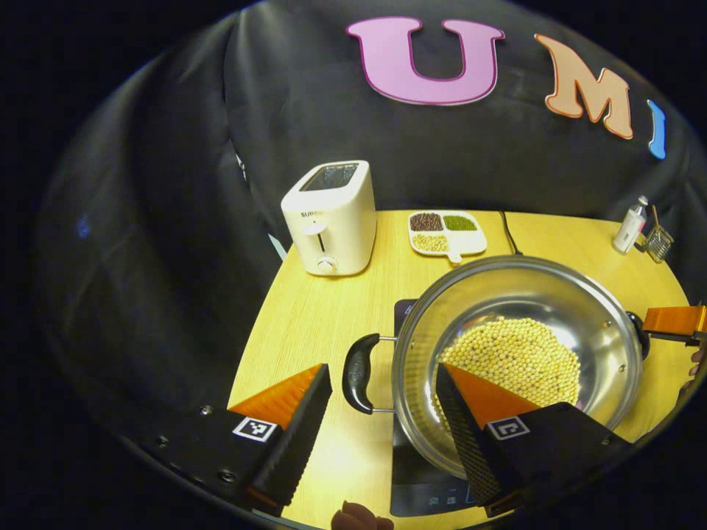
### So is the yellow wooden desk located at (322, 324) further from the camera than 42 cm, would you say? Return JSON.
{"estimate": false}

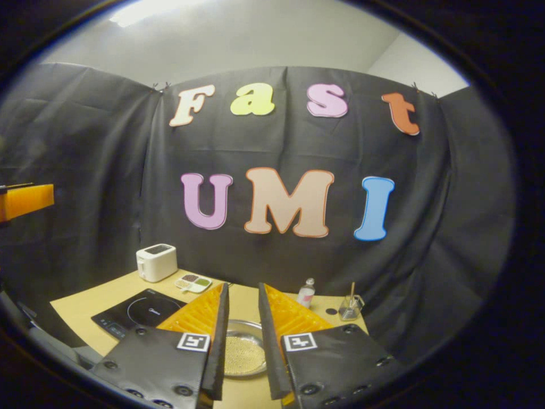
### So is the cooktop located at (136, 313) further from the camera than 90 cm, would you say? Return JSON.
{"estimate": false}

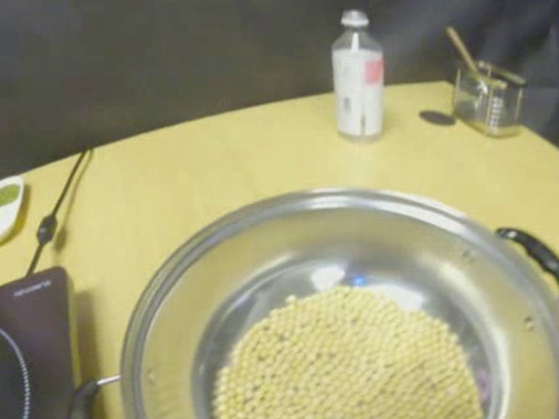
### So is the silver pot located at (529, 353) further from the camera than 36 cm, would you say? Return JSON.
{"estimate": false}

